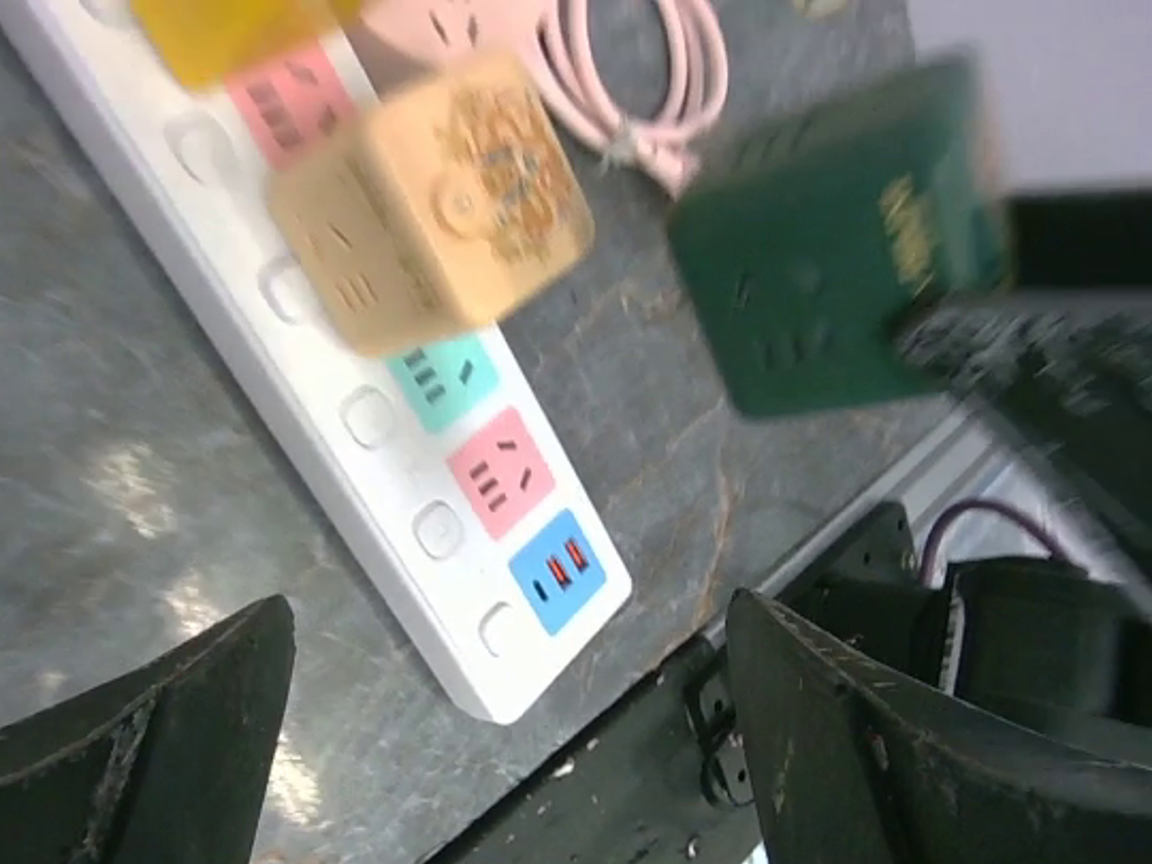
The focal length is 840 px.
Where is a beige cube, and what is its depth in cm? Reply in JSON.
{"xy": [436, 212], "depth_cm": 19.2}
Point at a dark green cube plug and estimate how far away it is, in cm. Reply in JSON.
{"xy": [854, 212], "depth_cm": 15.4}
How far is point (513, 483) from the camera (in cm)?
28.3
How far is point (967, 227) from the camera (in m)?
0.150
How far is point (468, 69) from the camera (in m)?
0.198
